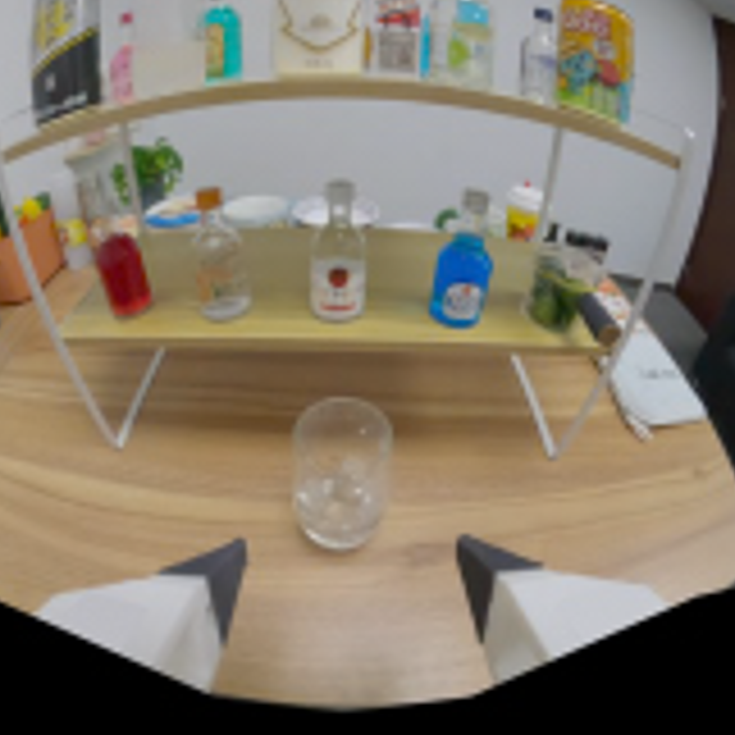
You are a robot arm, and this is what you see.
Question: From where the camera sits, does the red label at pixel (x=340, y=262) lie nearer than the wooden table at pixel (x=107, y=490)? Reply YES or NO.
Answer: YES.

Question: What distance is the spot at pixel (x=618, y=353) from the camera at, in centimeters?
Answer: 28.6 centimeters.

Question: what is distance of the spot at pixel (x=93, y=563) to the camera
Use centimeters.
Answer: 26.7 centimeters.

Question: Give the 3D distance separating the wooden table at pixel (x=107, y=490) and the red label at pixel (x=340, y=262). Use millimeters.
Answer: 323 millimeters.

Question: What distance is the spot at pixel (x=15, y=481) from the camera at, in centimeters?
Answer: 30.5 centimeters.

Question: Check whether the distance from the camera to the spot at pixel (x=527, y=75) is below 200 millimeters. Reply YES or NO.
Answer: NO.

